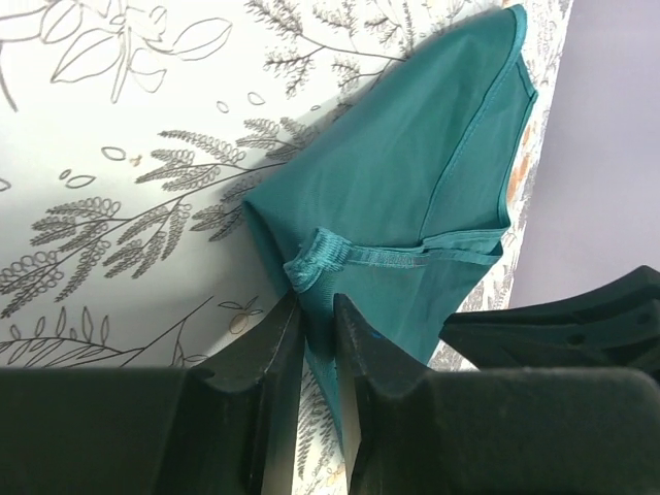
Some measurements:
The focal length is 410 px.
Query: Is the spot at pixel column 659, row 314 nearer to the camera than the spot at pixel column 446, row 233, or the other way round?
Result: the spot at pixel column 659, row 314
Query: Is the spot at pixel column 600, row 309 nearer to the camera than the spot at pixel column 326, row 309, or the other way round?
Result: the spot at pixel column 326, row 309
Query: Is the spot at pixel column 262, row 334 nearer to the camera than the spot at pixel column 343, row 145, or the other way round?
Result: the spot at pixel column 262, row 334
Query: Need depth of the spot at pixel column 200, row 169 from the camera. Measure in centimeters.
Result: 11.7 centimeters
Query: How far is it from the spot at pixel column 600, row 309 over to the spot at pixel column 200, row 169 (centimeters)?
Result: 23.2 centimeters
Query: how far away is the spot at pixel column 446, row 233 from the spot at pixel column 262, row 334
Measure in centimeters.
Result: 21.2 centimeters
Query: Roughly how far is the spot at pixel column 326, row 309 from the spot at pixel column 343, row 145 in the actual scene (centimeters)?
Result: 6.1 centimeters
